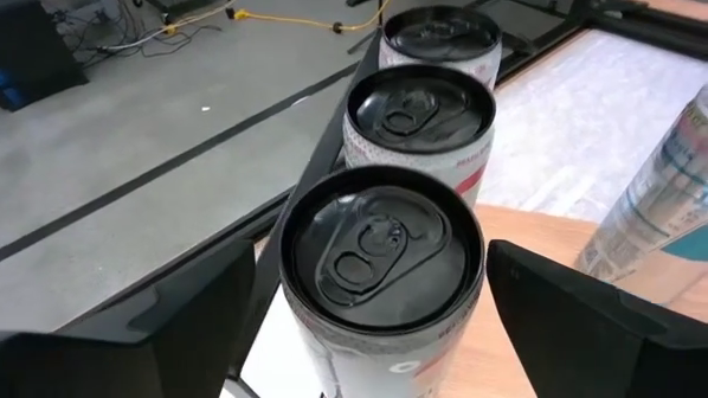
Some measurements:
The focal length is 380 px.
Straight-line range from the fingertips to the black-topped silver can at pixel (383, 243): 0.8 cm.
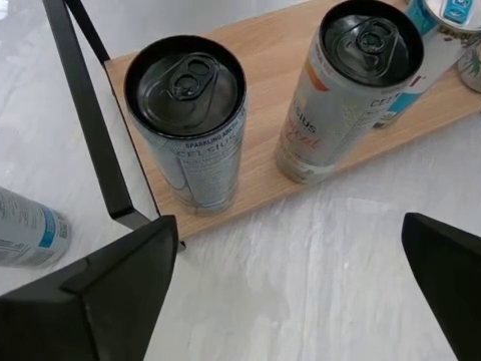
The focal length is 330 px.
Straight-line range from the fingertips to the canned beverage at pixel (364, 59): 10.3 cm.
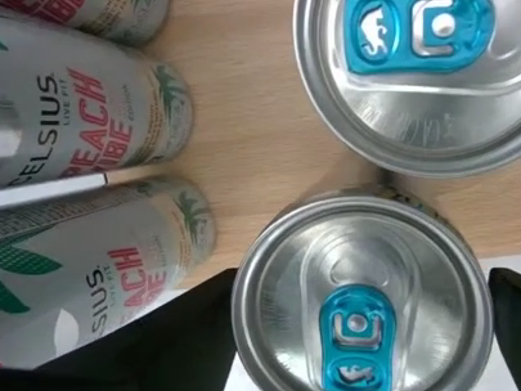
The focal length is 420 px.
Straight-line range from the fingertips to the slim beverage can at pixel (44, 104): 10.2 cm.
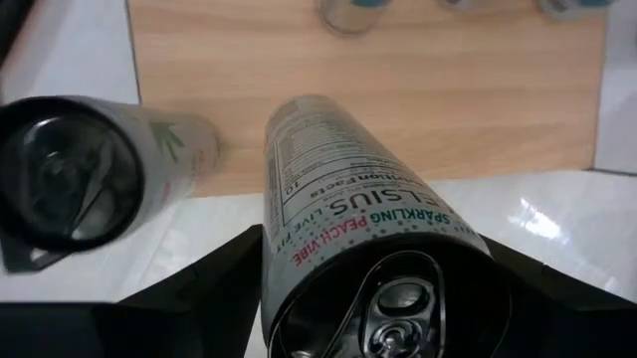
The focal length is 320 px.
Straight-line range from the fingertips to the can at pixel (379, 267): 4.1 cm.
